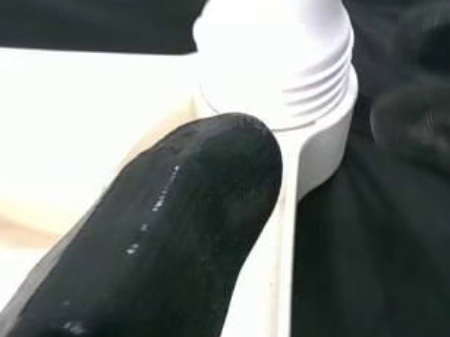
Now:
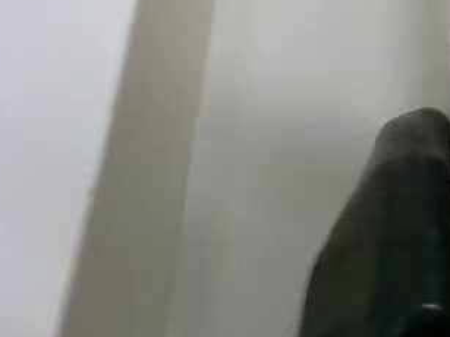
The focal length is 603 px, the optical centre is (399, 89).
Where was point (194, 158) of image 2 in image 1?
out of view
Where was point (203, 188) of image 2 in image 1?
out of view
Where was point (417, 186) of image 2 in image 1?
on the gripper
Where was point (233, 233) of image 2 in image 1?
out of view
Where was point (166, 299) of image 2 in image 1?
out of view
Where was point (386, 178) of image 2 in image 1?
on the gripper
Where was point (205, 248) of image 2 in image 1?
out of view
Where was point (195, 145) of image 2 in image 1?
out of view
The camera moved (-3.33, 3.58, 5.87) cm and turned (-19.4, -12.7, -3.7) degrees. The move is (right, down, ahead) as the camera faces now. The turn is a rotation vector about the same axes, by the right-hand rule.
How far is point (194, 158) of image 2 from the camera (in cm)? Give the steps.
Match in image 1: out of view, so can't triangulate
Depth by eye ~ 14.4 cm
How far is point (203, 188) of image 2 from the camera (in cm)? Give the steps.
Match in image 1: out of view, so can't triangulate
Depth by eye ~ 14.0 cm
